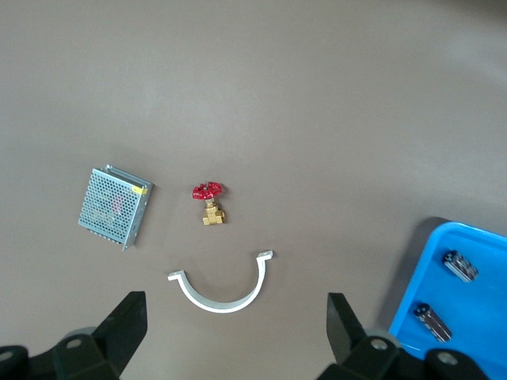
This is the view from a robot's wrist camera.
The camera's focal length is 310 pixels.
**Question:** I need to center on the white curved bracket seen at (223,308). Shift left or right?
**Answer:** left

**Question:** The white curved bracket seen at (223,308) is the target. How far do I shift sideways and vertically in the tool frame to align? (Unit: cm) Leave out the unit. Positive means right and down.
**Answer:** -5.1, 18.5

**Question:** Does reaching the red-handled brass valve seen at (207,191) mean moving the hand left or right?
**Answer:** left

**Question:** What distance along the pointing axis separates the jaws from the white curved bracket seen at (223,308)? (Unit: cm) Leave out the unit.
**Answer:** 38.7

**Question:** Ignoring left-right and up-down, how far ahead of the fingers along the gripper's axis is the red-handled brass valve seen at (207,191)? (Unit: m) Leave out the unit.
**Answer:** 0.355

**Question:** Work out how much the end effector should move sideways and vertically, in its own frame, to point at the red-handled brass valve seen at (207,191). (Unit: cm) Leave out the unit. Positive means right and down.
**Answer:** -7.2, -3.4

